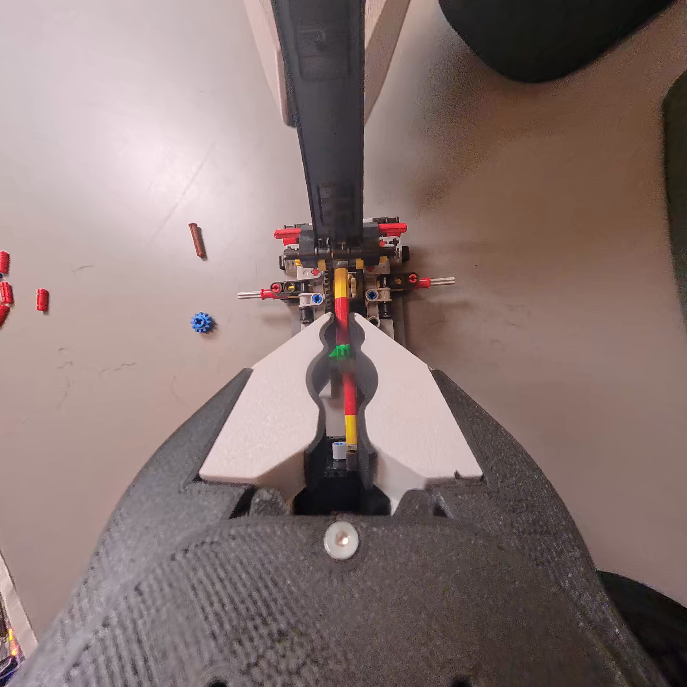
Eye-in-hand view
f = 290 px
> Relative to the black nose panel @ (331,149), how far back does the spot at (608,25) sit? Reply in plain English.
The distance from the camera to the spot at (608,25) exceeds that to the black nose panel @ (331,149) by 3.2 inches.
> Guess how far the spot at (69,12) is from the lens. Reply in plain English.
The spot at (69,12) appears at a camera distance of 8.9 inches.
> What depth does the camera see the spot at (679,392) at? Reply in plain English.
The estimated depth of the spot at (679,392) from the camera is 7.1 inches.
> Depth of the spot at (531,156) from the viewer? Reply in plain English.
The camera sees the spot at (531,156) at a depth of 7.8 inches.
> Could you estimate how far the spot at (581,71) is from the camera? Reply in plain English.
Looking through the camera, the spot at (581,71) is about 7.9 inches away.
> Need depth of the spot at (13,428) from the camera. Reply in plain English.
The spot at (13,428) has a depth from the camera of 7.8 inches.
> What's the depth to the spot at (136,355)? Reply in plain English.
From where the picture was taken, the spot at (136,355) is about 7.9 inches away.
